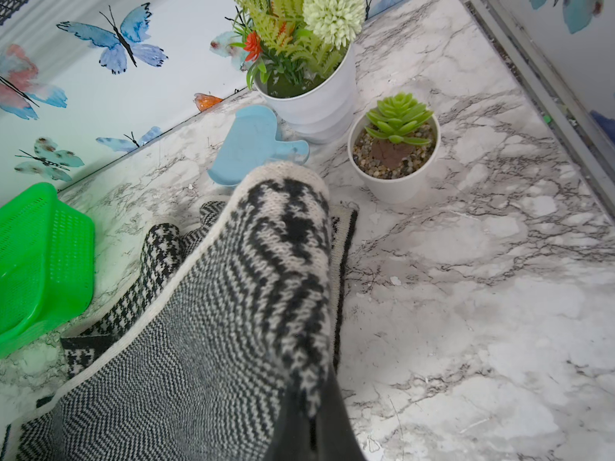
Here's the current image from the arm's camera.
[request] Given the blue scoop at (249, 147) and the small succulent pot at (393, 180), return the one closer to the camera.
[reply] the small succulent pot
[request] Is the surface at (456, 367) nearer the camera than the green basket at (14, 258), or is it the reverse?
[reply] the surface at (456, 367)
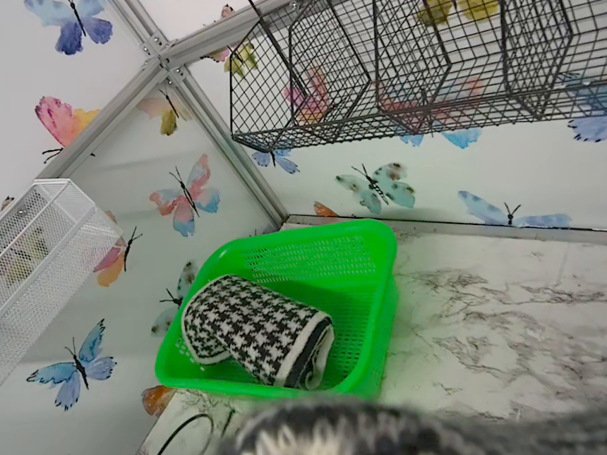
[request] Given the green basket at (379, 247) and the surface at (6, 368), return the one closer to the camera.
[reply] the surface at (6, 368)
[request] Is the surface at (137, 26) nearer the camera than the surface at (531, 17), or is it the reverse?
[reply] the surface at (531, 17)
